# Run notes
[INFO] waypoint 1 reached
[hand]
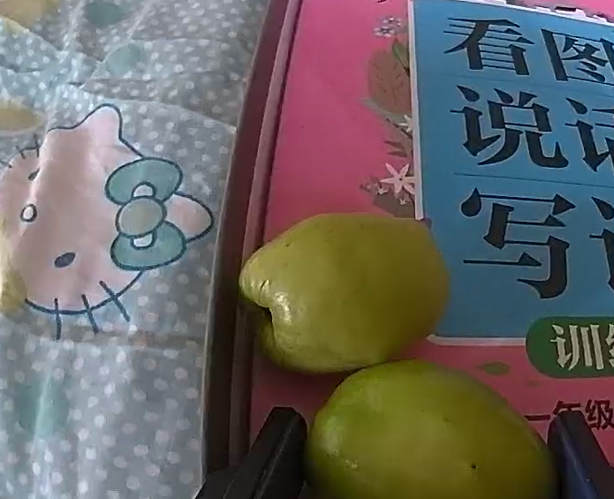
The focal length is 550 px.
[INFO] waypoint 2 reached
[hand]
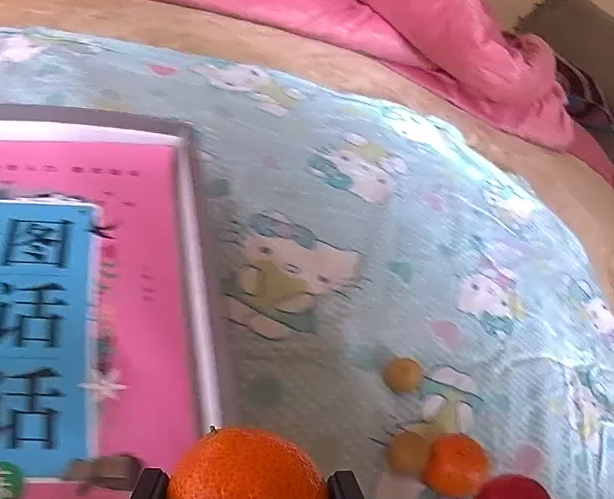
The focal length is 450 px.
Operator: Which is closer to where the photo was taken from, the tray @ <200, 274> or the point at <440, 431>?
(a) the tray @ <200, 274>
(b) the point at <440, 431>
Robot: (a)
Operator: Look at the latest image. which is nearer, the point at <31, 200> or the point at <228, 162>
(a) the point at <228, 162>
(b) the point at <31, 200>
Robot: (b)
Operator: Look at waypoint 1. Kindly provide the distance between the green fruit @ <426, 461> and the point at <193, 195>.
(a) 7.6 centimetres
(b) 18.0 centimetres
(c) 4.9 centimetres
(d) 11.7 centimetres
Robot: (d)
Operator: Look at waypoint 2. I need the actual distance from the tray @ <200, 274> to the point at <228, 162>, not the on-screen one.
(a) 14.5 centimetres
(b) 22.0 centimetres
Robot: (a)
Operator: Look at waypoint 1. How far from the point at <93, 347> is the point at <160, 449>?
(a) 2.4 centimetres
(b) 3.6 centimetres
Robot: (b)
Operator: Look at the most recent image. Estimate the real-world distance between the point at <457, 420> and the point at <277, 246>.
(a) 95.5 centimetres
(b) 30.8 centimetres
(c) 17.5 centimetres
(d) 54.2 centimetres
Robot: (c)
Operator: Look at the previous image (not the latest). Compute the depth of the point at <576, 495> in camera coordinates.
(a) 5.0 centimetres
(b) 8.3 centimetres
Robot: (b)
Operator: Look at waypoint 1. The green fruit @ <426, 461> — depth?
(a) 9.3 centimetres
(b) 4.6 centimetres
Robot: (a)
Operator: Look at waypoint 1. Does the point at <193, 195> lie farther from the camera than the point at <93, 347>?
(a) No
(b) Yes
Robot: (b)
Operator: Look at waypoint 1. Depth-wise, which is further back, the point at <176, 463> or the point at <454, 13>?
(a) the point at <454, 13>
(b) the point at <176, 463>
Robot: (a)
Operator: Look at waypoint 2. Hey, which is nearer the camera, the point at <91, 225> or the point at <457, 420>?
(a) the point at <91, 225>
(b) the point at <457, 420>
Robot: (a)
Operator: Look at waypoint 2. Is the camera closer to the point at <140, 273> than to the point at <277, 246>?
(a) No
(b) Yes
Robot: (b)
